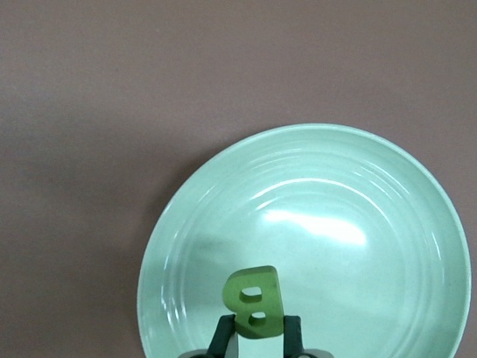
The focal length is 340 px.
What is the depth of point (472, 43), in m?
0.23
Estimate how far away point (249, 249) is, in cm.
20.3
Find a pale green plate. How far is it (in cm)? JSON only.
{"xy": [326, 203], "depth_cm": 20.7}
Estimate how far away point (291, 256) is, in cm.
20.7
